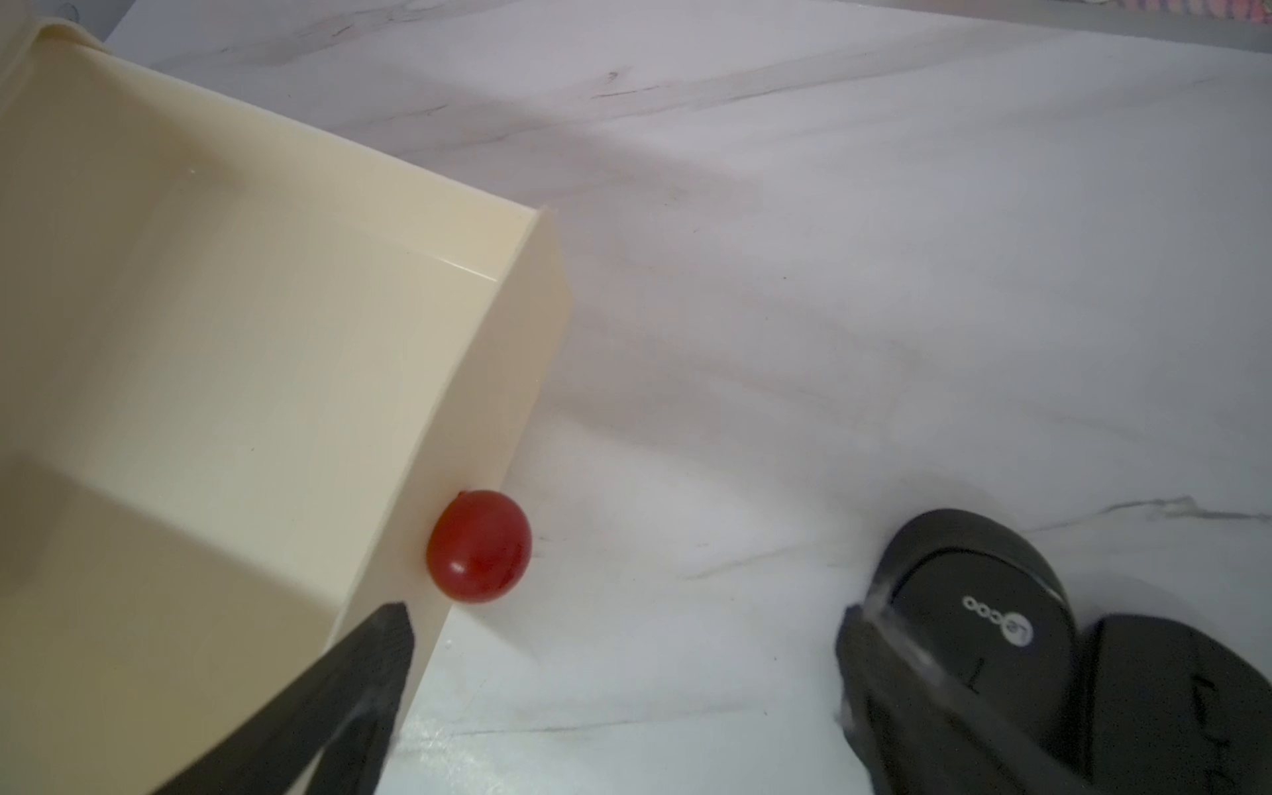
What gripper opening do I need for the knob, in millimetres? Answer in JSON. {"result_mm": 31}
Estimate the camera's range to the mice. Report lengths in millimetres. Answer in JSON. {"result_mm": 155}
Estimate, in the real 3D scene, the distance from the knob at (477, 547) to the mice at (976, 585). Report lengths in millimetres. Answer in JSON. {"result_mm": 170}
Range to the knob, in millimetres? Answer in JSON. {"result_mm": 132}
